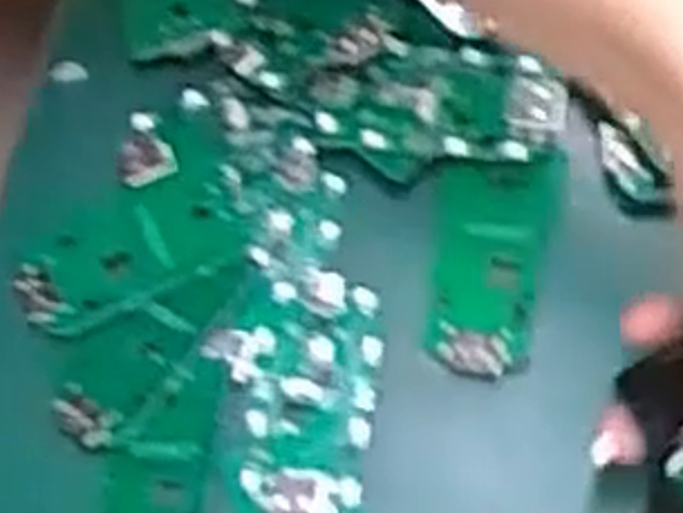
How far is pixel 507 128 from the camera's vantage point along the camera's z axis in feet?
1.390

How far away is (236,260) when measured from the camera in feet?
1.402

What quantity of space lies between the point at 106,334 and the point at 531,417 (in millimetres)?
113

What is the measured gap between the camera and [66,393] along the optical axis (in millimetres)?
425

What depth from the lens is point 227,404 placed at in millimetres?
419

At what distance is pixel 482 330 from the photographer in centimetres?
42.3

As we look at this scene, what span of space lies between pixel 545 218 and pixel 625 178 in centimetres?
2.5

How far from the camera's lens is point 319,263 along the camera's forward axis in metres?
0.438

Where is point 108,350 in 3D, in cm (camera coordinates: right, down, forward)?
(-6.1, 2.4, 42.7)

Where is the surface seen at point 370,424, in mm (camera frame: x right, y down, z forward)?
(7, 43, 416)

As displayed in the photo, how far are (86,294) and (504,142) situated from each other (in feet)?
0.385

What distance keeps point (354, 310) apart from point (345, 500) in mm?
49

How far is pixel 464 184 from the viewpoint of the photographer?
43.0cm

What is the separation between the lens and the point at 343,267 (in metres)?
0.437

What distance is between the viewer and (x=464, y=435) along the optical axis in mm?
420

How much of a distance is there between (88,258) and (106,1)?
0.077 metres

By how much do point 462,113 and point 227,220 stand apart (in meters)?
0.068

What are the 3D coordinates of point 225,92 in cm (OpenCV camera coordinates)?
(-3.2, -4.5, 44.8)
